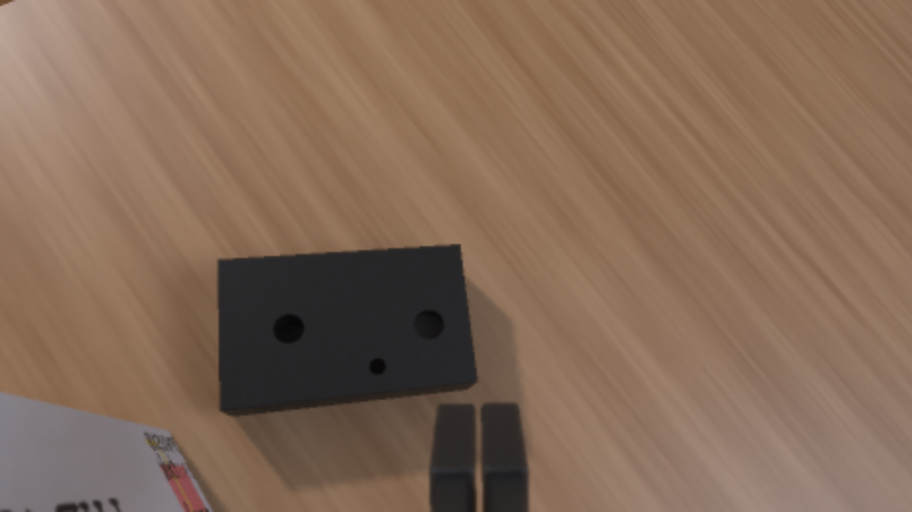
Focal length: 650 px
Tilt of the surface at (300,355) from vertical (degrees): 90
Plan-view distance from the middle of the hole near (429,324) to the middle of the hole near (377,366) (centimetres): 2.3
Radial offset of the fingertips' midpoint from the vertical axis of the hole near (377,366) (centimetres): 3.2
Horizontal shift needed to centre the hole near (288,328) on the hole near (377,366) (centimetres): 3.3
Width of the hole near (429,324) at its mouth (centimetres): 1.1
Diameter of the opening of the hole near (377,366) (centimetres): 0.6
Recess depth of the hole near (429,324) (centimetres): 0.7
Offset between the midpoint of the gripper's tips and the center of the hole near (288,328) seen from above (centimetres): 6.1
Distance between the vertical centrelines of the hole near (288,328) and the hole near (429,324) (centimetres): 4.8
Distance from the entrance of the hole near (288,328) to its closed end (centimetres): 2.0
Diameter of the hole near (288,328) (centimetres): 1.0
